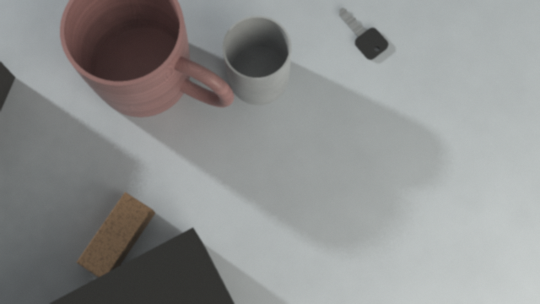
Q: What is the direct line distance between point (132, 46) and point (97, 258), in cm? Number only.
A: 15.8
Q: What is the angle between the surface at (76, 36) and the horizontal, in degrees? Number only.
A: 88
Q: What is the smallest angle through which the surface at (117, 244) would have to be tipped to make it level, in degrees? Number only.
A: 0
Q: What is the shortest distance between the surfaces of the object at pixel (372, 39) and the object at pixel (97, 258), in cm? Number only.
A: 19.1
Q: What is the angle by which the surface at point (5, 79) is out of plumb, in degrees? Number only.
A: 0
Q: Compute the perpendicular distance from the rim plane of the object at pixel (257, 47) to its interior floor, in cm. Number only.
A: 4.7
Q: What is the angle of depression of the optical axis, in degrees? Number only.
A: 75
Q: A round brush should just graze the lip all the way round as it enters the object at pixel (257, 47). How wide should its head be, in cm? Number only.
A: 4.3
